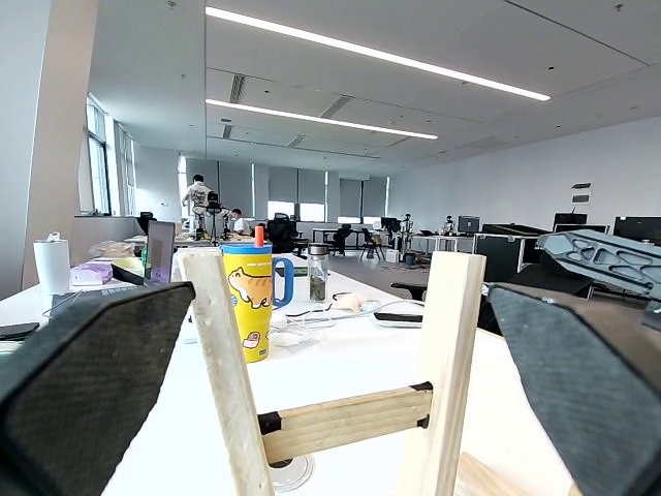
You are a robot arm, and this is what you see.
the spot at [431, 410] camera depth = 8.2 inches
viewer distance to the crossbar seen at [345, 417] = 7.3 inches
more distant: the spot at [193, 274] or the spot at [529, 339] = the spot at [193, 274]
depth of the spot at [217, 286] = 5.8 inches
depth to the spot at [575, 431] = 2.3 inches
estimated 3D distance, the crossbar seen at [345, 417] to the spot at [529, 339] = 5.6 inches
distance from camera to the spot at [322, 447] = 7.1 inches
